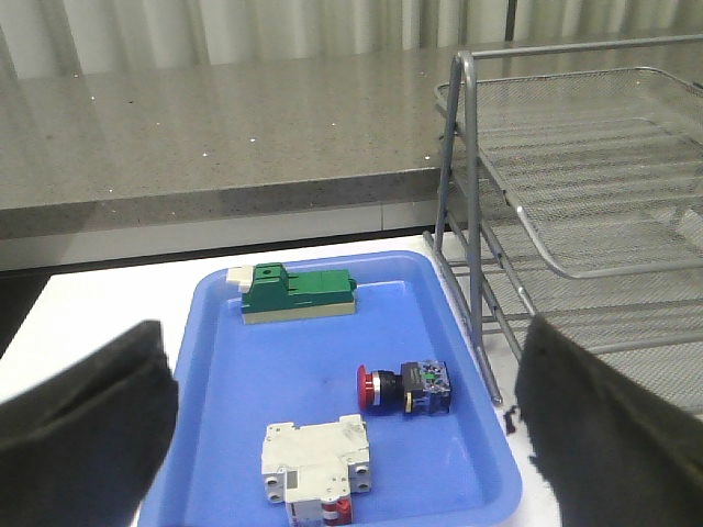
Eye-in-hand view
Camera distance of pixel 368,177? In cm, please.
64.8cm
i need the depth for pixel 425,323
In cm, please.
54.5cm
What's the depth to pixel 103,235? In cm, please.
65.4cm
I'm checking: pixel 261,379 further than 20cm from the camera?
yes
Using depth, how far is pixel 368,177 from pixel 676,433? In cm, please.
58.9cm
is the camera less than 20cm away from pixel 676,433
yes
